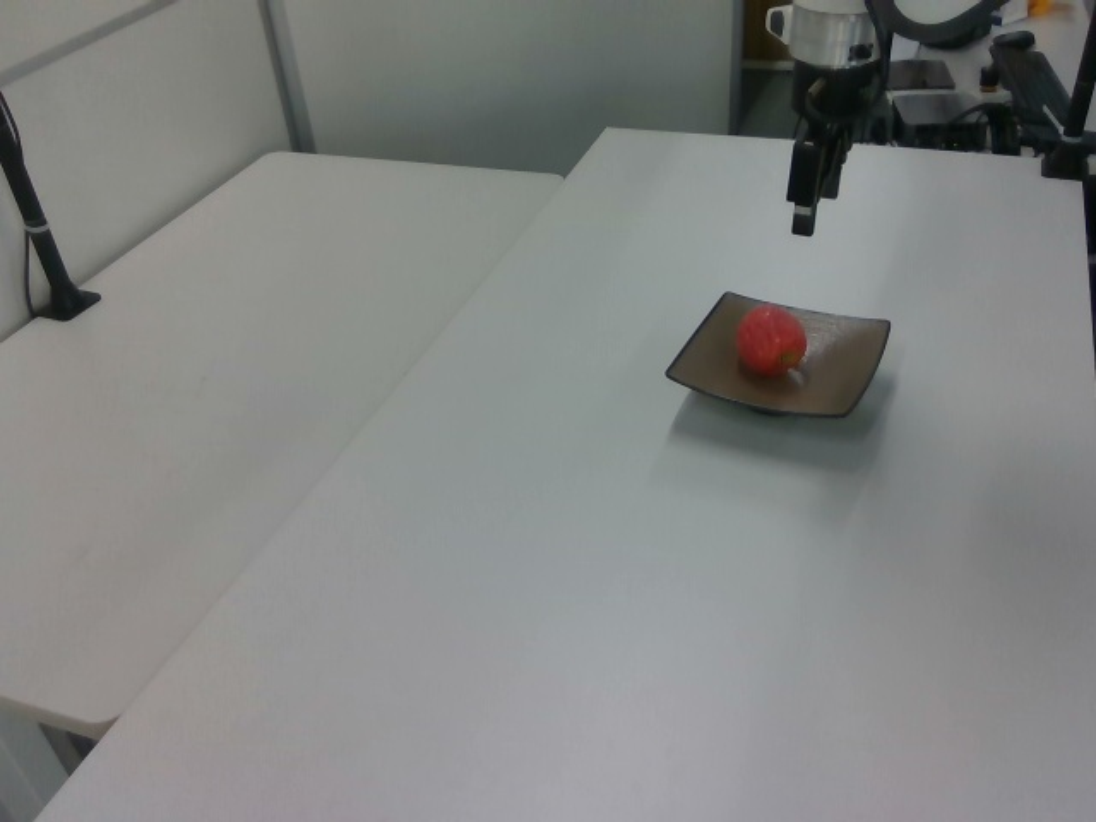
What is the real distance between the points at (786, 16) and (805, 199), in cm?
17.3
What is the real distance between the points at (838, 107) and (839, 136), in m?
0.061
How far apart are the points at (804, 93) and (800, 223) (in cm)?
12.7
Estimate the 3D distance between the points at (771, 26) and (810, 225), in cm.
20.0
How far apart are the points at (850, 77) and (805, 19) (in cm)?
6.9
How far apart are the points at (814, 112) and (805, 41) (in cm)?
6.8
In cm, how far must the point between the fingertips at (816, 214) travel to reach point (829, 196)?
4.3
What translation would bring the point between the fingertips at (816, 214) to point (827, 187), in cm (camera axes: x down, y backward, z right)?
-3.4, -2.3, 1.9
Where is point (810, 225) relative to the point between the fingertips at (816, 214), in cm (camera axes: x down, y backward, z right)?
1.9, 4.6, -1.7
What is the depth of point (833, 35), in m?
0.946
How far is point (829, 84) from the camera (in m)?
0.980
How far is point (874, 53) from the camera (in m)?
0.964
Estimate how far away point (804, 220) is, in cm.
104.7
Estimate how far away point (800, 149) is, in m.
0.995
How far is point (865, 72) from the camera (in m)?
0.985
